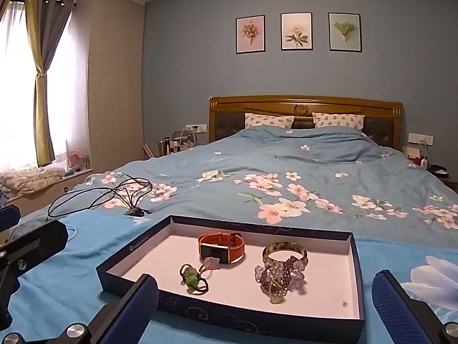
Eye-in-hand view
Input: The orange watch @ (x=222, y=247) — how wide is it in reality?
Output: 6.3 cm
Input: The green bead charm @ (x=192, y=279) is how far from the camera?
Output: 29.0 cm
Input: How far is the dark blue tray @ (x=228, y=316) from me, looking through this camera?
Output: 22.8 cm
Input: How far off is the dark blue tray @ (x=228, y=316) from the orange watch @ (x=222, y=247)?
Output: 12.2 cm
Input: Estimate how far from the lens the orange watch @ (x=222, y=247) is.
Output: 33.9 cm
